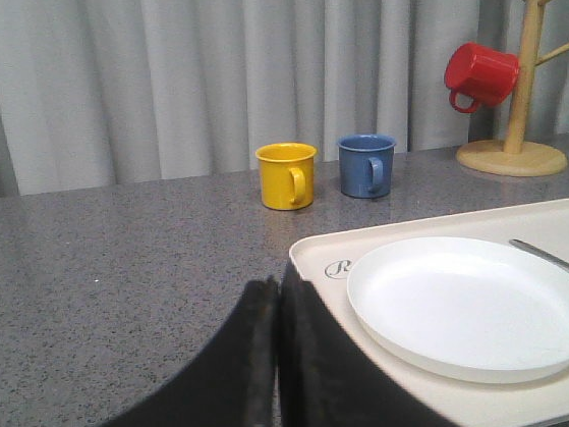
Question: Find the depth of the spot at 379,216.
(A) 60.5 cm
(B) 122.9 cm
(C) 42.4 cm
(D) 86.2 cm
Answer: A

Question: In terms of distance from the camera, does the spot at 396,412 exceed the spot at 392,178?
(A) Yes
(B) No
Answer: B

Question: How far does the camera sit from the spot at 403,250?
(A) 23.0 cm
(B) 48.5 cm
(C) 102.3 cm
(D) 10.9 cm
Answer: B

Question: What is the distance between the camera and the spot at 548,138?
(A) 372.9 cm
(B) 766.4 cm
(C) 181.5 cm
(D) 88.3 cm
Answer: D

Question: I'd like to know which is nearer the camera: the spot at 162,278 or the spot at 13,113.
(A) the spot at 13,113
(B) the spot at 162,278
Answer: B

